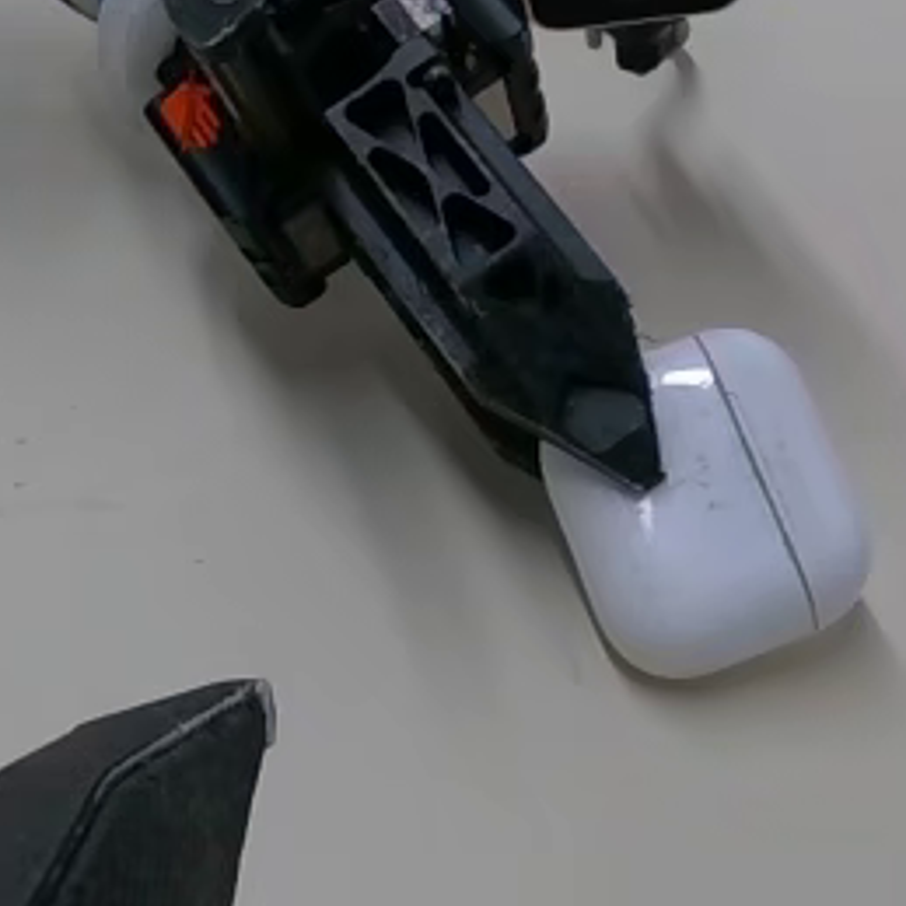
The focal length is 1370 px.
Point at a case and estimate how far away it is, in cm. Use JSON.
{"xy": [725, 550], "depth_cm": 21.4}
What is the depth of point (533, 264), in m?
0.21
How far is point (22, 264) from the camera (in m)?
0.27
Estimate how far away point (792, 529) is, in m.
0.22
